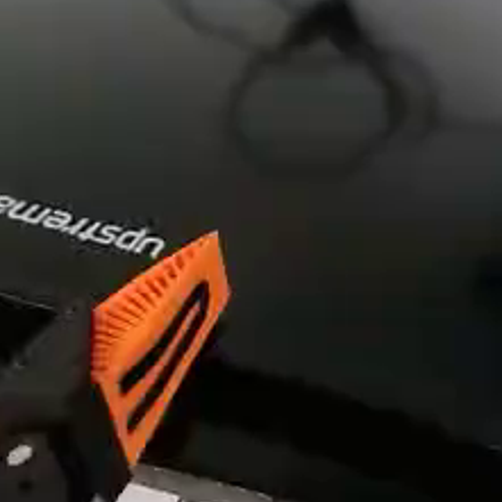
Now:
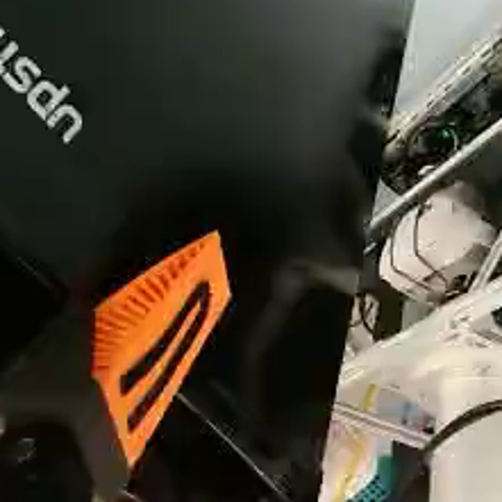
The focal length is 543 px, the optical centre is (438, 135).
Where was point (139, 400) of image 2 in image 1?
on the gripper
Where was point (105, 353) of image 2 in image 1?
on the gripper
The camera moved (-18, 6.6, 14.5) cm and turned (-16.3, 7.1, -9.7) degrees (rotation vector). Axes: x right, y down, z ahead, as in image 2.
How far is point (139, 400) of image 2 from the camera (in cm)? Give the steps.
Same point in image 1: it moves with the camera, so can't triangulate
Depth ~ 12.9 cm
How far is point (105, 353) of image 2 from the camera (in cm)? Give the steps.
Same point in image 1: it moves with the camera, so can't triangulate
Depth ~ 12.4 cm
